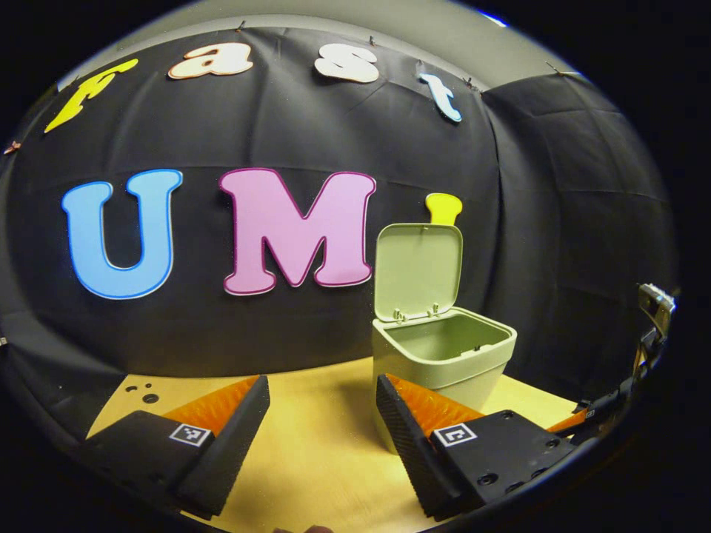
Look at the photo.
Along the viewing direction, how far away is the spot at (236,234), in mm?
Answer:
419 mm
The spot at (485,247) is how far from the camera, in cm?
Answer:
82.6 cm
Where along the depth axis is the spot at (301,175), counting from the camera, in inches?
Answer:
17.5 in
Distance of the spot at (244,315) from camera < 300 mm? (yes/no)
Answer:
No
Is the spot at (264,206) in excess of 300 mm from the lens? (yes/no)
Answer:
Yes
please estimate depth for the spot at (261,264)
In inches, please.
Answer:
18.1 in
